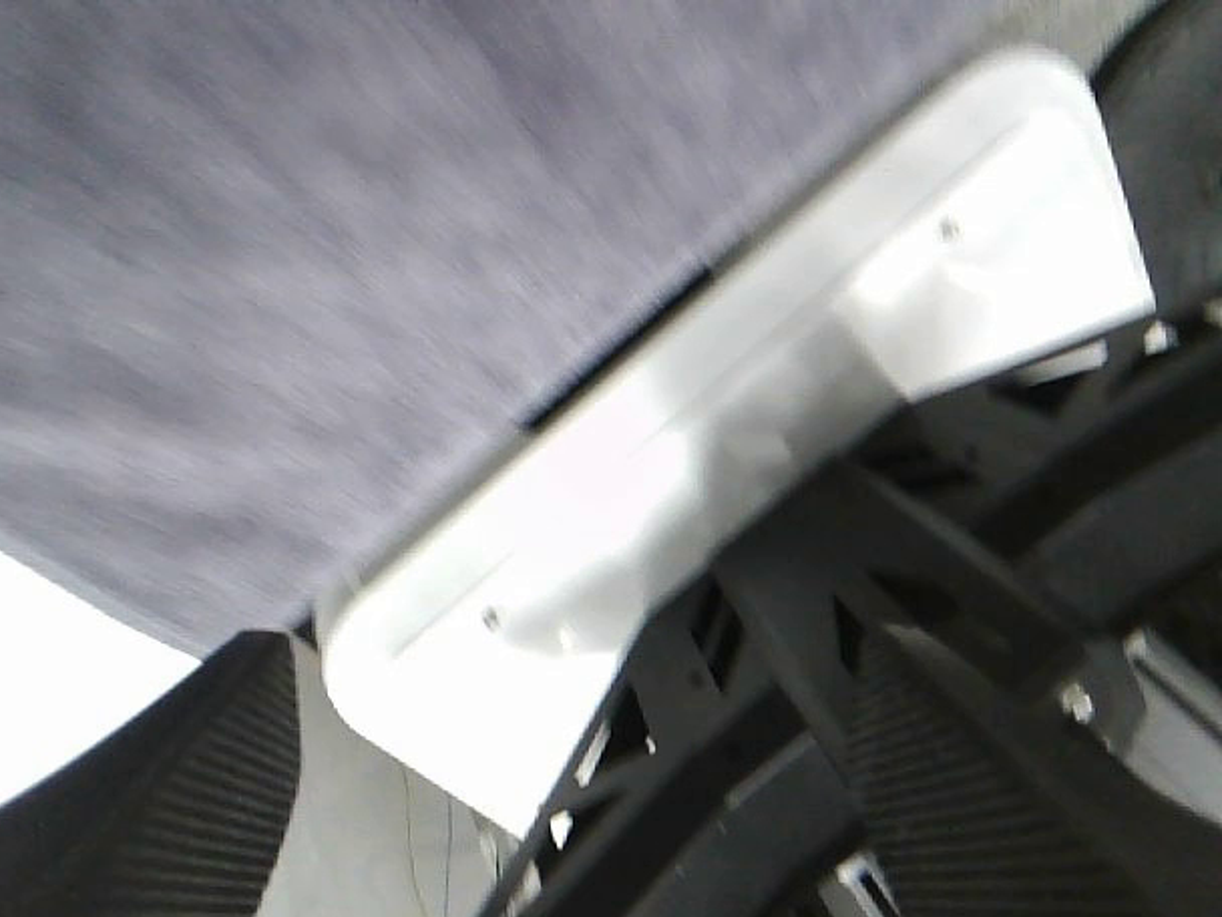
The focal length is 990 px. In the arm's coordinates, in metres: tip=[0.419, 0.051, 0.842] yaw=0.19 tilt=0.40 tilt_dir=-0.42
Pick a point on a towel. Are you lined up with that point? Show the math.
Towel: pixel (340, 242)
Spot straight below the gripper: (402, 321)
Offset right in the picture ~ -0.011 m
Offset up in the picture ~ 0.019 m
Picture right, in the arm's axes = (cos(yaw), sin(yaw)) = (cos(0.19), sin(0.19)) = (0.982, 0.189)
Picture up, in the arm's axes = (-sin(yaw), cos(yaw)) = (-0.189, 0.982)
Move = offset right * picture right + offset up * picture up = -0.011 * (0.982, 0.189) + 0.019 * (-0.189, 0.982) = (-0.014, 0.017) m
Goal = tip + move = (0.419, 0.051) + (-0.014, 0.017) = (0.405, 0.068) m
Length of the move = sqrt((-0.014)**2 + 0.017**2) = 0.022 m
Lined up (within 0.02 m)? 0.022 >= 0.02, so no
